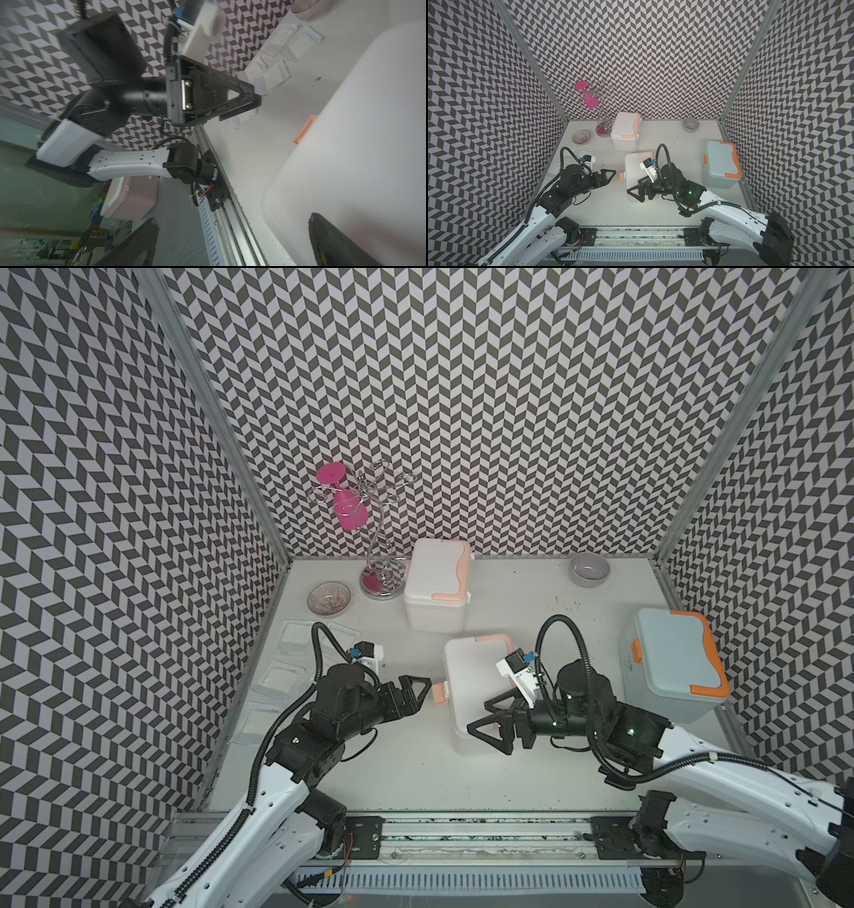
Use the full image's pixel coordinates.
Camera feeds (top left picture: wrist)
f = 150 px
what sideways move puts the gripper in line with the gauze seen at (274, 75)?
right: 15 centimetres
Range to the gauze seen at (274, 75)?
44 centimetres
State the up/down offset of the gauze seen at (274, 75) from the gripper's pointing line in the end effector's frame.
up: 5 centimetres
